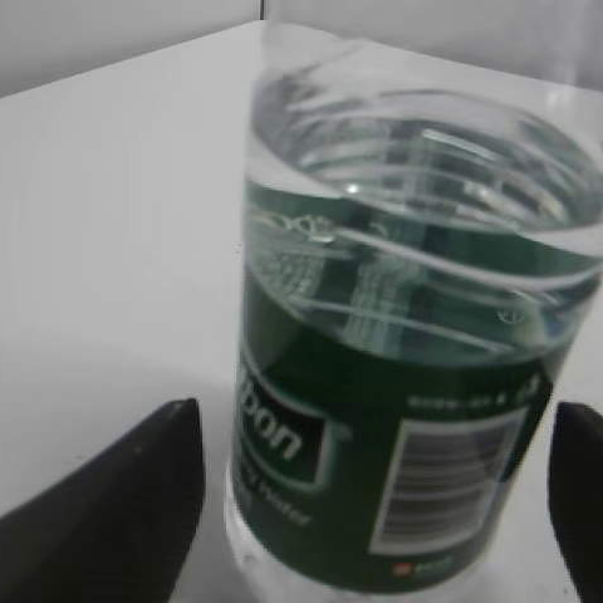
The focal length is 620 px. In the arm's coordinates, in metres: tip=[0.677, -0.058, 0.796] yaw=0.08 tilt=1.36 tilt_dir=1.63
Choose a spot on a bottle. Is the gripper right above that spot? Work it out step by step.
Bottle: pixel (420, 364)
Going straight down, the gripper lands at: (357, 564)
Offset right in the image ≈ 0.003 m
Offset up in the image ≈ -0.018 m (as if seen from straight overhead; perspective puts the point's pixel above the landing spot)
Image right, in the arm's axes = (cos(yaw), sin(yaw)) = (cos(0.08), sin(0.08)) = (0.997, 0.080)
Image up, in the arm's axes = (-sin(yaw), cos(yaw)) = (-0.080, 0.997)
Move = offset right × image right + offset up × image up = 0.003 × (0.997, 0.080) + (-0.018) × (-0.080, 0.997) = (0.004, -0.018) m
New position = tip + move = (0.677, -0.058) + (0.004, -0.018) = (0.681, -0.076) m
Length of the move = √(0.004² + (-0.018)²) = 0.018 m
Lined up (within 0.02 m)? 0.018 < 0.02, so yes
